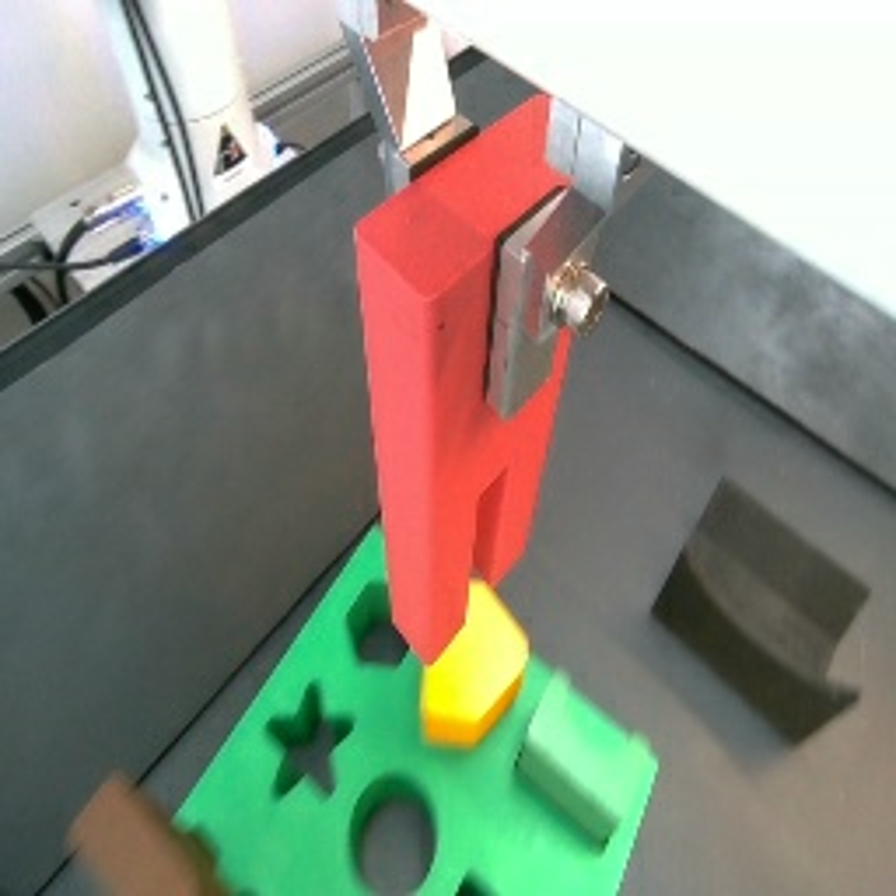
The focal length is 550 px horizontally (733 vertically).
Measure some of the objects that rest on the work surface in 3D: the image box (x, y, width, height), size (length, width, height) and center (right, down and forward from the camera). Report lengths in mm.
black curved block: [654, 480, 214, 262]; [119, 110, 67]; [241, 84, 417] mm

